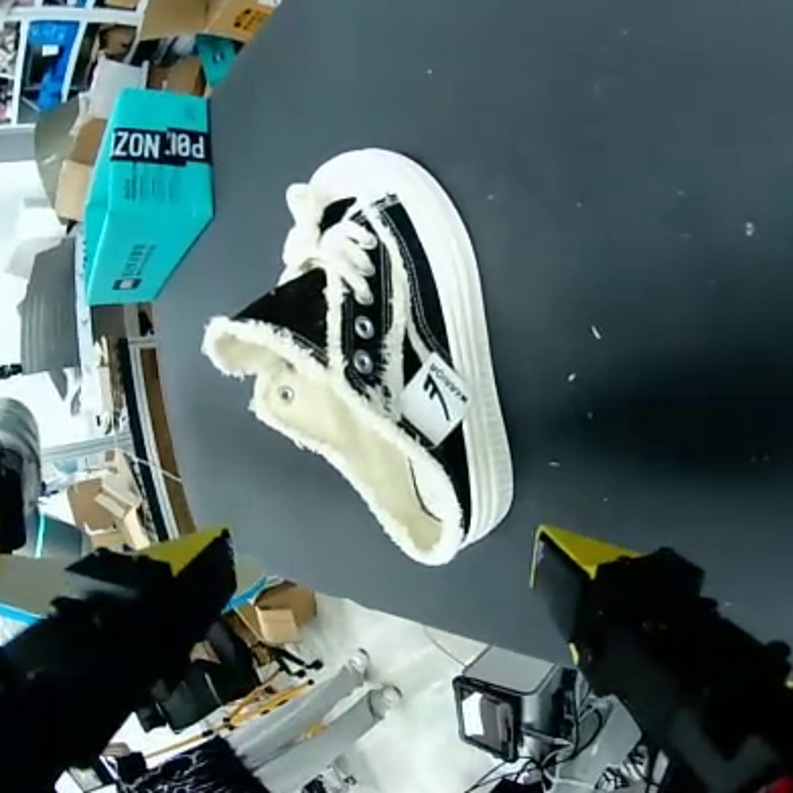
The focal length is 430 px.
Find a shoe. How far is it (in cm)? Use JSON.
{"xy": [366, 349], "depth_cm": 19.9}
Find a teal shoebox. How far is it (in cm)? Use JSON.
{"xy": [151, 187], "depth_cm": 44.5}
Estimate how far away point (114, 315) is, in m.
1.880
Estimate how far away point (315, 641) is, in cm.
206.9
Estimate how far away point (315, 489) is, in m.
0.395
